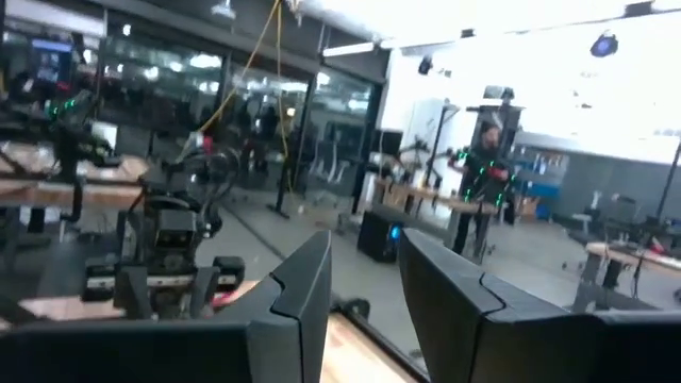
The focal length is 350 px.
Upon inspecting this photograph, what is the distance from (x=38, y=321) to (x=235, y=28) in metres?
4.67

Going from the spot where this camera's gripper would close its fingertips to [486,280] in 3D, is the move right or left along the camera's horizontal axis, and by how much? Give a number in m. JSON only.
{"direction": "right", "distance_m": 0.020}

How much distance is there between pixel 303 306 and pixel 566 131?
16.574 feet

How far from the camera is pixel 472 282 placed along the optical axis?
7.0cm

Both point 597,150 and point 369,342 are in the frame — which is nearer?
point 369,342

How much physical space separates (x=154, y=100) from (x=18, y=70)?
1.69 meters

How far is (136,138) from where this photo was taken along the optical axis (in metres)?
4.18

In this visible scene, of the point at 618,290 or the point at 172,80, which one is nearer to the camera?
the point at 618,290

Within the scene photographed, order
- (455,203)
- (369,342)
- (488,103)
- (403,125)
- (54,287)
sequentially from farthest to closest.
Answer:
(403,125) > (488,103) > (455,203) > (54,287) > (369,342)

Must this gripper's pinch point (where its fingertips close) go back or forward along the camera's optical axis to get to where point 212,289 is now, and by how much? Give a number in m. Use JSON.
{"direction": "forward", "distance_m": 0.339}

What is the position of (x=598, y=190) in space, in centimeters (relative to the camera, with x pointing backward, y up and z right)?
(-400.2, -2.3, 303.0)

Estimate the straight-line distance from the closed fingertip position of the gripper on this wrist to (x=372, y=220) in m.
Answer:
3.84

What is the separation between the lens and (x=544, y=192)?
4406mm

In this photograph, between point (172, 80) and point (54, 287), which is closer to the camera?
point (54, 287)

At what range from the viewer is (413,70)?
5.41m

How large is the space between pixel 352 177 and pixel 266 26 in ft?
8.49

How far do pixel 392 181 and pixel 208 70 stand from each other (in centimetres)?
272.7

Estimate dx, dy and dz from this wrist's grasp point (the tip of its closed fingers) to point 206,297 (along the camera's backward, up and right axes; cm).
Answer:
(-32.9, -11.9, -17.8)

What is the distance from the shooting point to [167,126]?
430.4 centimetres

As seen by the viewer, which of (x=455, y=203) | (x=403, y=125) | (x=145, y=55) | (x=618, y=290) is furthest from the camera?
(x=403, y=125)

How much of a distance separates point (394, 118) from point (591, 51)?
2644 mm

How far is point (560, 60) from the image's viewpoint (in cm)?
410.7

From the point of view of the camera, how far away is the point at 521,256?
465.6cm

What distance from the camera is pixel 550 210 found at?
4358mm

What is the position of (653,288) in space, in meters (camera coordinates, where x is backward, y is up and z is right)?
(-2.589, -0.754, 2.377)

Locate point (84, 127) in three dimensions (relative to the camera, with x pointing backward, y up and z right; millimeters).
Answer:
(-1373, 248, -1018)

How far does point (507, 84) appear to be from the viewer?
180.28 inches
